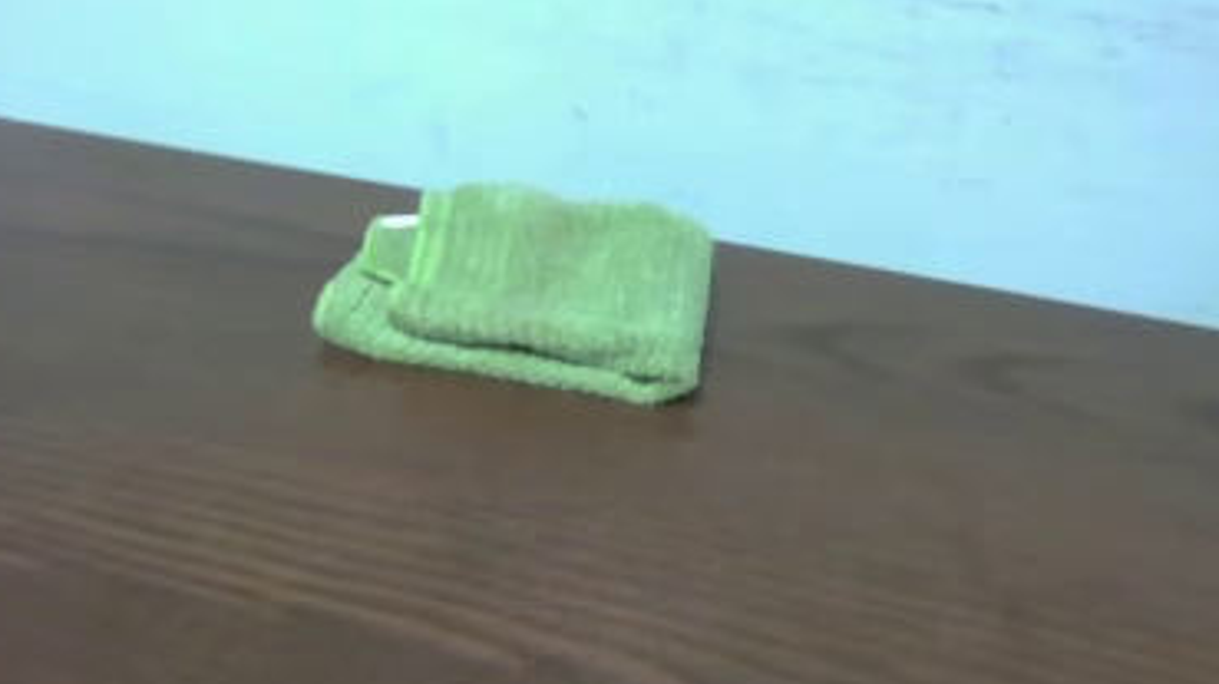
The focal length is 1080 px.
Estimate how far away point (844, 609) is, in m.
0.372
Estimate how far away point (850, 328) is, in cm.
55.2
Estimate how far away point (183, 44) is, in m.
0.666
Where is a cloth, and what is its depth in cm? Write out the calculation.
Location: (526, 285)
Edge pixels: (358, 255), (706, 314)
Span in the image = sqrt((706 - 358)^2 + (314 - 255)^2) = 353 px
Physical span ≈ 16.3 cm
Depth = focal length * physical span / span in the image = 1080 * 16.3 / 353 = 49.9 cm
